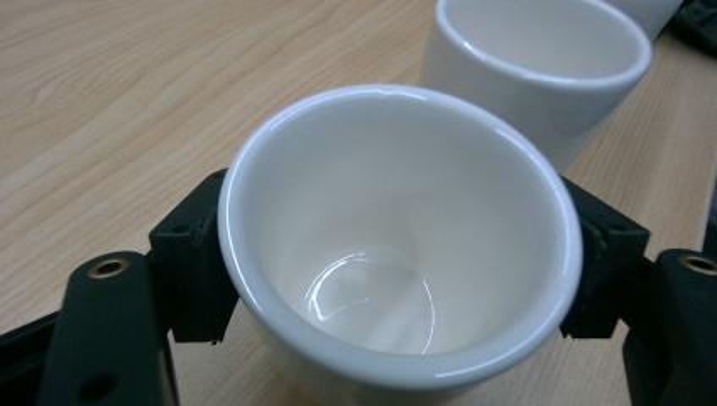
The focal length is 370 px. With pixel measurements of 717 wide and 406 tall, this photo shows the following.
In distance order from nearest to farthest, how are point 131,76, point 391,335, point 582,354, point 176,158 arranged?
point 391,335 < point 582,354 < point 176,158 < point 131,76

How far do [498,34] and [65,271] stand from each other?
17.2cm

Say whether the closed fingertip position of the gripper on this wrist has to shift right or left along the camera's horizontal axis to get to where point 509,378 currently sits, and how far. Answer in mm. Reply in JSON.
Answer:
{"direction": "right", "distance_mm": 43}

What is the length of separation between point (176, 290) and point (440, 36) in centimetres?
9.4

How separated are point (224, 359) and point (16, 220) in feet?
0.322

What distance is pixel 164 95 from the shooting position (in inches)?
7.21

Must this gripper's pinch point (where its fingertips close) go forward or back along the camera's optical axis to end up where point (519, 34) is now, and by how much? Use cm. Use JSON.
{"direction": "forward", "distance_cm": 2.2}

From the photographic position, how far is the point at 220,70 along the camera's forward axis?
0.650 ft

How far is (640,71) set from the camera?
0.319 feet

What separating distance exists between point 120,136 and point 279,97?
7.5 centimetres

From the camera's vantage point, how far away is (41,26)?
8.38 inches

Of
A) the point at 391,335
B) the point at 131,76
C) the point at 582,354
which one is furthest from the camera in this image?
the point at 131,76

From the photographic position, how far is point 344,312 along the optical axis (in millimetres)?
105

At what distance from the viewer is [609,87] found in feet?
0.307

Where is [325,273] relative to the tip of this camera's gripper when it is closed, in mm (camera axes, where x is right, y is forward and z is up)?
(-15, 2, -25)

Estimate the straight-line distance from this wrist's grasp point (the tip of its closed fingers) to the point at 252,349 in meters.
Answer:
0.063

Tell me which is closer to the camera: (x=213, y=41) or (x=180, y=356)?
(x=180, y=356)

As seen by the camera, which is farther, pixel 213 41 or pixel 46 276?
pixel 213 41

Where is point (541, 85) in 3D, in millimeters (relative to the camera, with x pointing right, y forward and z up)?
(46, 92, 30)

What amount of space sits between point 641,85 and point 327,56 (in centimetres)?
19.0

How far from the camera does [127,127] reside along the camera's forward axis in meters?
0.168

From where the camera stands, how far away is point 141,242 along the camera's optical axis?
133 mm

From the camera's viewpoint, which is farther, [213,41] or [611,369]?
[213,41]

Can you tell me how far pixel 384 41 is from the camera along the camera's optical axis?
0.227 m

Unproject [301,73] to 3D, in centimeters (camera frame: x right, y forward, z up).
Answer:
(-3.1, 20.2, 7.1)

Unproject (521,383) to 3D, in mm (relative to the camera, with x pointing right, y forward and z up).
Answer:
(51, 115, -57)

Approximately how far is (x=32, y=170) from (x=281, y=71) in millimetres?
120
